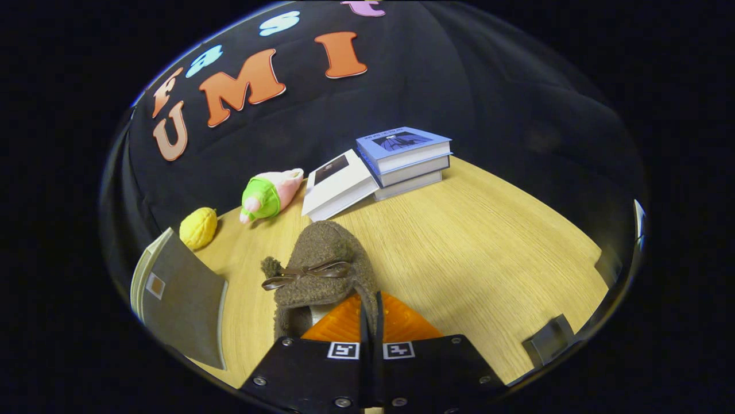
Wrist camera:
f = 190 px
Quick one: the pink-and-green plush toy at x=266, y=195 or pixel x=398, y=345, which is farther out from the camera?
The pink-and-green plush toy at x=266, y=195
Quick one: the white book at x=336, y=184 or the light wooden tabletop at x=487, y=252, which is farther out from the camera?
The white book
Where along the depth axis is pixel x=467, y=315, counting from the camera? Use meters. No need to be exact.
About 0.16 m
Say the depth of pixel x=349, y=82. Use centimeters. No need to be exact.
About 53 cm
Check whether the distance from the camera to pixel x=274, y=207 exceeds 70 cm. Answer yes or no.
No
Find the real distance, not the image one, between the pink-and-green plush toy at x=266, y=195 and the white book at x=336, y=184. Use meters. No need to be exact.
About 0.17 m
